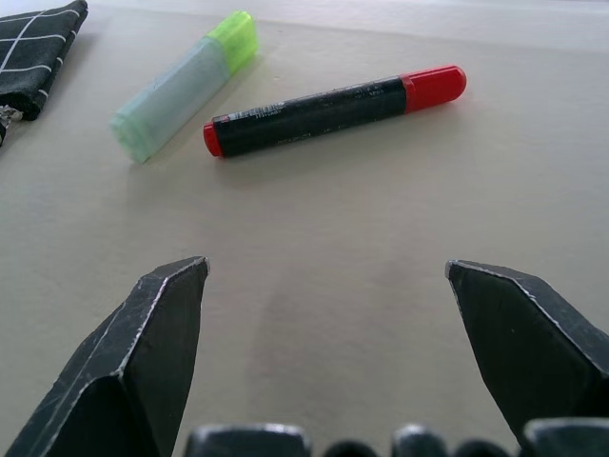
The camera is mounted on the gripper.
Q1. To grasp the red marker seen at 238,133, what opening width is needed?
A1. 1.7 centimeters, roughly.

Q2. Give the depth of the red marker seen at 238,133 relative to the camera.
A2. 16.5 centimeters.

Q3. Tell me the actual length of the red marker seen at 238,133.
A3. Roughly 11.9 centimeters at its longest.

